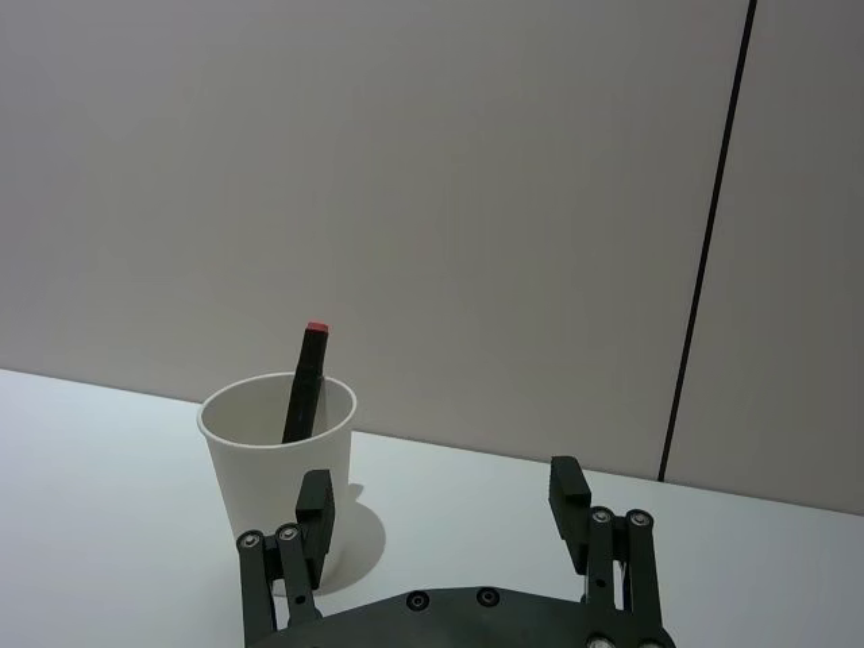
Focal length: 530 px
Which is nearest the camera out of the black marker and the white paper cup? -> the white paper cup
